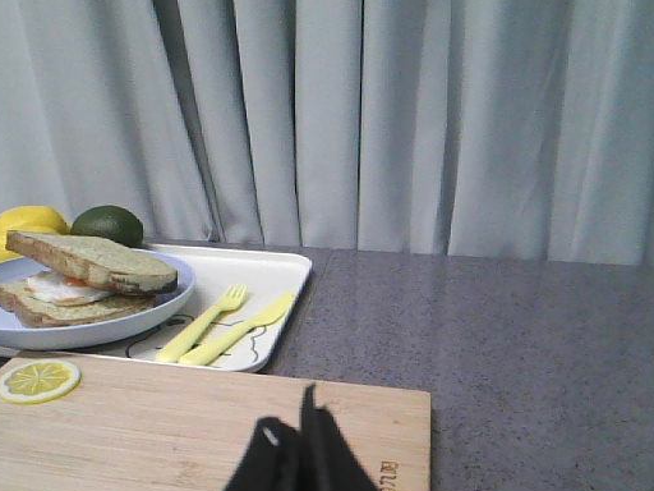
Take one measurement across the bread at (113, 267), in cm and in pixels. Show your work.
True size: about 16.6 cm
Endpoints: (8, 232), (175, 288)
Apparent size = sqrt((175 - 8)^2 + (288 - 232)^2) = 176 px
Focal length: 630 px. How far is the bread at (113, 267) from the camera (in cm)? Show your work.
Depth = focal length * true size / apparent size = 630 * 16.6 / 176 = 59.4 cm
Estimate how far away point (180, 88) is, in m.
0.74
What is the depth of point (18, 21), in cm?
76.3
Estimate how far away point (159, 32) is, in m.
0.70
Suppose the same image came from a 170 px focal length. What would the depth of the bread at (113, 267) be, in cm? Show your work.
Depth = focal length * true size / apparent size = 170 * 16.6 / 176 = 16.0 cm
